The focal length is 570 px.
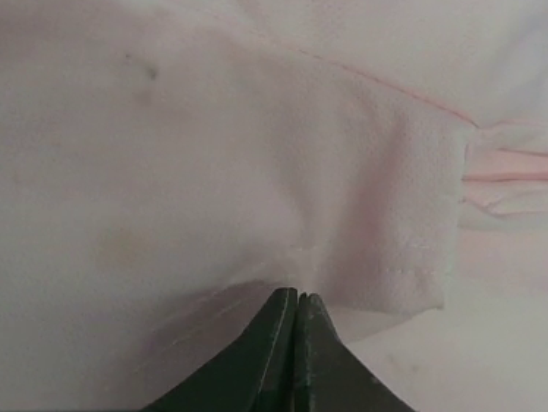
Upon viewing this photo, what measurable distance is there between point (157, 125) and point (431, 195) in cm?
7.6

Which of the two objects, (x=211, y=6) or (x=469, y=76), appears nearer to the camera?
(x=211, y=6)

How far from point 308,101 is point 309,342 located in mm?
72

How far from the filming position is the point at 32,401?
5.80 inches

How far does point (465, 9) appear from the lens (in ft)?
0.529

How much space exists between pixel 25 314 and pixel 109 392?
1.18 inches

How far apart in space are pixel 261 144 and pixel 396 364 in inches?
3.39

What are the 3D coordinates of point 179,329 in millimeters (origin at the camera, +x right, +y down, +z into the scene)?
(-25, 33, 156)

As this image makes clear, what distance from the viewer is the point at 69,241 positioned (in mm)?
142

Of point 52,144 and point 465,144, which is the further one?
point 465,144

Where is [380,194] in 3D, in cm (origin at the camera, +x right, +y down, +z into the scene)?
(3.0, -0.3, 16.0)

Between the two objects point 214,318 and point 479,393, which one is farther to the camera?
point 479,393

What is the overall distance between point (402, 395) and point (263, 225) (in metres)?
0.079

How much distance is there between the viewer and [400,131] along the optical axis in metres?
0.157

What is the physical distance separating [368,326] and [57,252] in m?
0.090

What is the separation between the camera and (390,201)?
0.524ft

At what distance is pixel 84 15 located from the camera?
133 millimetres

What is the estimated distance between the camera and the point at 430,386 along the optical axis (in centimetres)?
19.0

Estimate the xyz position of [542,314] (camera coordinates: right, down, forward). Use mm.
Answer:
(99, 40, 201)

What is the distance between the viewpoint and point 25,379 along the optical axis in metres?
0.145

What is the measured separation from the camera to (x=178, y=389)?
0.087 m

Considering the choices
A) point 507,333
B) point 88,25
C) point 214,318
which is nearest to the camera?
point 88,25

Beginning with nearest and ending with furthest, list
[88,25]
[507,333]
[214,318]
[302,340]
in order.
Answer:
[302,340] < [88,25] < [214,318] < [507,333]
